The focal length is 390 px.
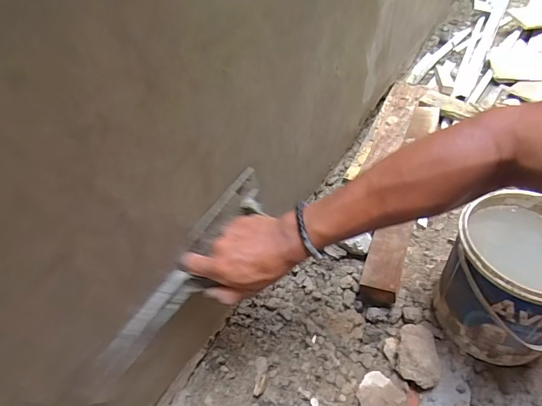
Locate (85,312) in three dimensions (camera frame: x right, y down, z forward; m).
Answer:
(-0.162, 0.096, 0.354)

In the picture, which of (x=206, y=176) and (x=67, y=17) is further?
(x=206, y=176)

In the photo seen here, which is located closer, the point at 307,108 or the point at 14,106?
the point at 14,106

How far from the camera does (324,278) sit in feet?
2.147

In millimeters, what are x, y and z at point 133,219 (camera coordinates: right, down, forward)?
(-121, 15, 357)

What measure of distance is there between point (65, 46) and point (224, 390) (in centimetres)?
49.2

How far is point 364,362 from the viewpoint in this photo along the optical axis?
577 mm

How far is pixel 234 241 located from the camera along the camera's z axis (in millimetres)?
434

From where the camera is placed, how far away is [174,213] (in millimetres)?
408

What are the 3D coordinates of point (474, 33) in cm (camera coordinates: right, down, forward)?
(60.5, -50.5, 112.5)

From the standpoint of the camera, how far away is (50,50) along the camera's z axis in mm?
240

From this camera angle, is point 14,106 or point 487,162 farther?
point 487,162

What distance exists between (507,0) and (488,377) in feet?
4.129

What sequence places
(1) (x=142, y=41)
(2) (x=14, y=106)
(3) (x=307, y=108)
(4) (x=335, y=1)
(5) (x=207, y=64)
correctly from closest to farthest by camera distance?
(2) (x=14, y=106) < (1) (x=142, y=41) < (5) (x=207, y=64) < (4) (x=335, y=1) < (3) (x=307, y=108)

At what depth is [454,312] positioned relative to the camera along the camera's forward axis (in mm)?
560

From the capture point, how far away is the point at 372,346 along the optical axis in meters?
0.590

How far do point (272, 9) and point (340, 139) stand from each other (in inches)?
14.87

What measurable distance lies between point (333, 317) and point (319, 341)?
0.154 ft

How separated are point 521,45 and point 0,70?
1219 millimetres

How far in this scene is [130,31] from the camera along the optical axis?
11.08 inches

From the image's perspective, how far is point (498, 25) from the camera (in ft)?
3.721

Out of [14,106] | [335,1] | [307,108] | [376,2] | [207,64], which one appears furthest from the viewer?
[376,2]

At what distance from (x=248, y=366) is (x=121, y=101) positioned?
0.439 m
